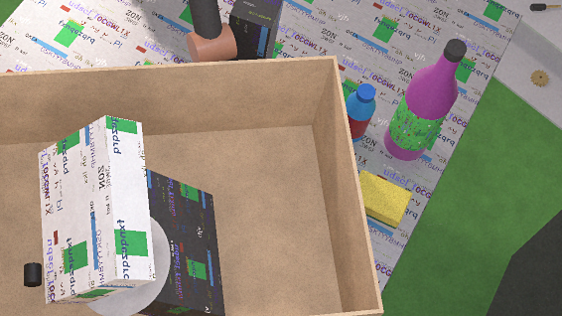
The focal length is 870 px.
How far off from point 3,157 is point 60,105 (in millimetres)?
160

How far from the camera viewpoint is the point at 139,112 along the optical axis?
1.386 metres

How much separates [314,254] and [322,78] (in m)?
0.285

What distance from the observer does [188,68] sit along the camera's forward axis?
1282mm

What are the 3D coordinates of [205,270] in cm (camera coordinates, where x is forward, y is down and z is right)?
(130.1, 16.9, -11.4)

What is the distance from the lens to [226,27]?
131.1 centimetres

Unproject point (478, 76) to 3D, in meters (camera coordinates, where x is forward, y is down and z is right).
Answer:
(1.597, -0.150, 0.362)

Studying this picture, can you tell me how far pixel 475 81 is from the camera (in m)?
1.591

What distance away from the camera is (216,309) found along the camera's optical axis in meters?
1.293

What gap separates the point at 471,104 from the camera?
1.568 meters

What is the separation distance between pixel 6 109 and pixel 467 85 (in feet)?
2.644

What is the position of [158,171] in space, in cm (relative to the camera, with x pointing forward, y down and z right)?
(143.5, 2.2, -20.3)

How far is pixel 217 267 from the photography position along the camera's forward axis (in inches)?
52.44

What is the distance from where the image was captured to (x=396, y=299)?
236.6cm

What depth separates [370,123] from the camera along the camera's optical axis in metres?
1.526
